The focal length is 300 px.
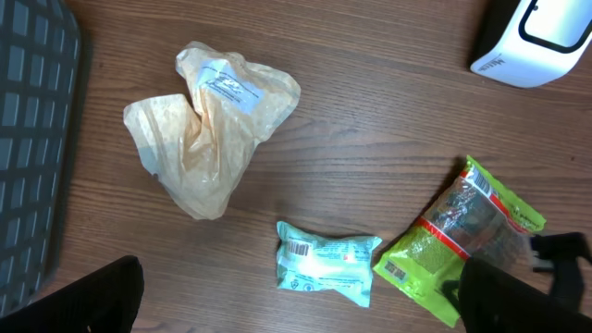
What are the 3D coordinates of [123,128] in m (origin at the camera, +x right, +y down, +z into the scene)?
(-0.209, -0.047, 0.358)

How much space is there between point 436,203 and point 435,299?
118 millimetres

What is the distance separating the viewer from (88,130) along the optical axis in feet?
1.165

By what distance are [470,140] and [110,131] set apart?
0.448m

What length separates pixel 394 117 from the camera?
37.7 cm

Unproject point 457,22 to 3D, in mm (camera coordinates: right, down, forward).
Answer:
(201, -182, 374)

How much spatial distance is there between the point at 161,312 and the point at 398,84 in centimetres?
41.3

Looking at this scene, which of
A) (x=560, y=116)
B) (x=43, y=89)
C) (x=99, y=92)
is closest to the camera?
(x=43, y=89)

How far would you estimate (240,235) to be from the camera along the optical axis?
0.375m

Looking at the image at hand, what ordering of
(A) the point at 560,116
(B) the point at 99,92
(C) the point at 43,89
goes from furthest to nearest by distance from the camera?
(A) the point at 560,116 → (B) the point at 99,92 → (C) the point at 43,89

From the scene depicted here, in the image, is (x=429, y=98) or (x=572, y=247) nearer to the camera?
(x=572, y=247)

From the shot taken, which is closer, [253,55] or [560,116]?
[253,55]

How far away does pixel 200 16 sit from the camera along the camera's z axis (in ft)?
1.163

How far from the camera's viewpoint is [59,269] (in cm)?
36.6

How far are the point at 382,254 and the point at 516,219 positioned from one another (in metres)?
0.170

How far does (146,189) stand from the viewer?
36.4 cm

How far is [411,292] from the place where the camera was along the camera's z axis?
369 millimetres

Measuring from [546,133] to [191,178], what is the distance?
44.9 cm

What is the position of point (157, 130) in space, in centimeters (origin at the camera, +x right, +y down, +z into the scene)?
(-13.9, -3.6, 29.6)

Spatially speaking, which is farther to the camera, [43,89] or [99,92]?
[99,92]

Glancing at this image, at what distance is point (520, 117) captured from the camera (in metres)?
0.387

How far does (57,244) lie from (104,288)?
0.382m

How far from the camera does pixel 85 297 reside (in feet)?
0.228
